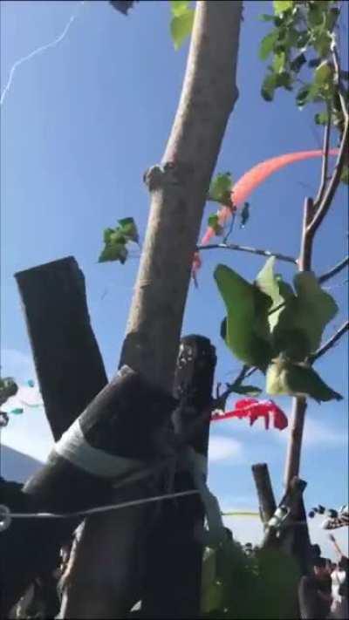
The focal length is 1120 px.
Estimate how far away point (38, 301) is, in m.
1.499
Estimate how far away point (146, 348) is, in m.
1.439
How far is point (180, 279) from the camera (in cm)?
146.9
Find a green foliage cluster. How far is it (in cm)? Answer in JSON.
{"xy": [277, 327], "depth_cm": 143.3}
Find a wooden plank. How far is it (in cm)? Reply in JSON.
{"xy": [62, 340], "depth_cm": 148.7}
